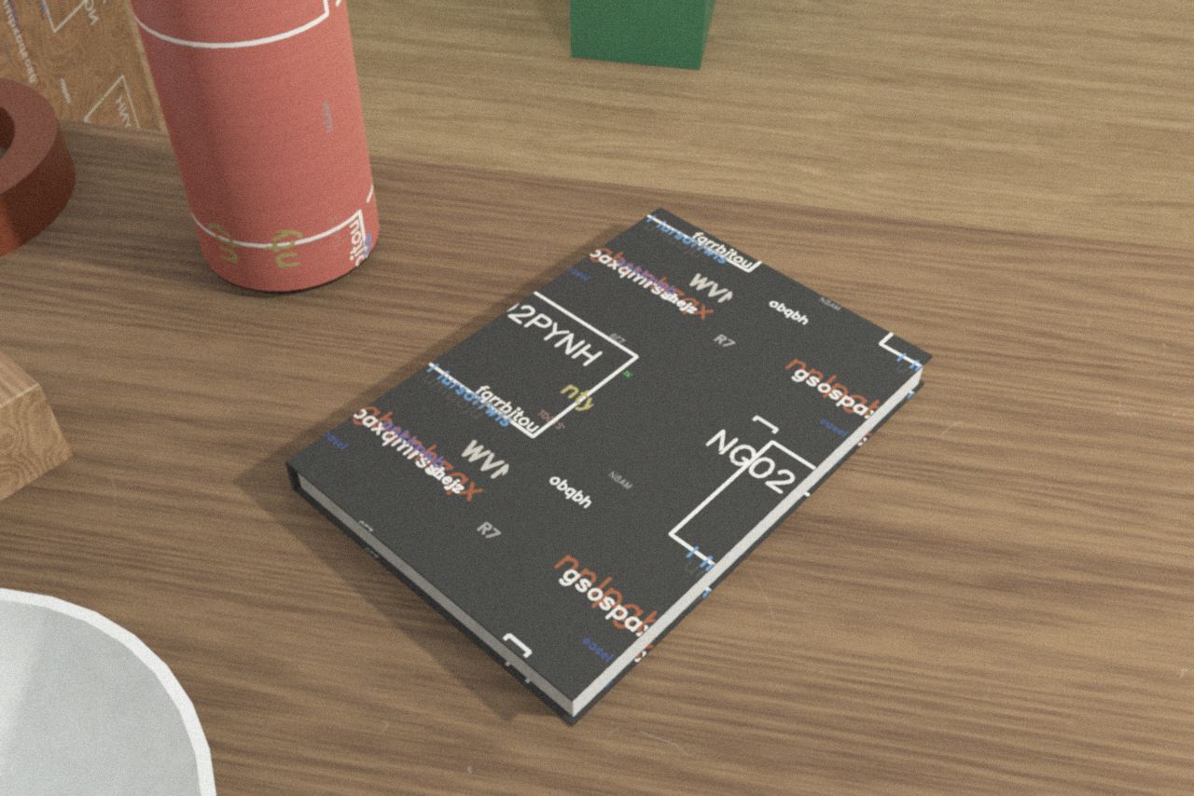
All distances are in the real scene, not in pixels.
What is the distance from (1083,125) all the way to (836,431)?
6.321ft

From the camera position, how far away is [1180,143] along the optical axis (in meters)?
2.034

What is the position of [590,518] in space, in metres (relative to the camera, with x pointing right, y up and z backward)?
(-0.002, -0.035, -0.346)

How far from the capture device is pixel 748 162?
1979 mm

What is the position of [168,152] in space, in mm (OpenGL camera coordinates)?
(-179, 103, -497)

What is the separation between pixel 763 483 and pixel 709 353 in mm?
57

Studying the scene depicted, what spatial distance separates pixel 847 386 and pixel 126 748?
23.6 centimetres

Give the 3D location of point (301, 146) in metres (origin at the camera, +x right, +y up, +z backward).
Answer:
(-0.097, 0.083, -0.391)

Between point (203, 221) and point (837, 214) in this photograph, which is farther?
point (837, 214)

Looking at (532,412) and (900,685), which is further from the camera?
(532,412)

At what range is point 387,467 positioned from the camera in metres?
0.359

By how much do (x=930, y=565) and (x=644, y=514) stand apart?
87mm

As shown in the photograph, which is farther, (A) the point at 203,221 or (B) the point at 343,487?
(A) the point at 203,221

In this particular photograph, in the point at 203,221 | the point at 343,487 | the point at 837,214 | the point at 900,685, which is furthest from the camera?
the point at 837,214

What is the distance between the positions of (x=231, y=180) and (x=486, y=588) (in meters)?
0.168

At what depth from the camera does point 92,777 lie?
291mm

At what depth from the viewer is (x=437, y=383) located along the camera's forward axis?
0.384m

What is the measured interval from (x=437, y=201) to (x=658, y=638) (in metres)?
0.219

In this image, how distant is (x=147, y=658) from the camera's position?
28.0cm

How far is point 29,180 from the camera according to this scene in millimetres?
446

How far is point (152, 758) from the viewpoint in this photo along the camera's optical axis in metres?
0.282

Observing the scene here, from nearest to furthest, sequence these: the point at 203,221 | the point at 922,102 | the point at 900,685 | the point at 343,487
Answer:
the point at 900,685, the point at 343,487, the point at 203,221, the point at 922,102

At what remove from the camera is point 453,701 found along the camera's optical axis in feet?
1.049
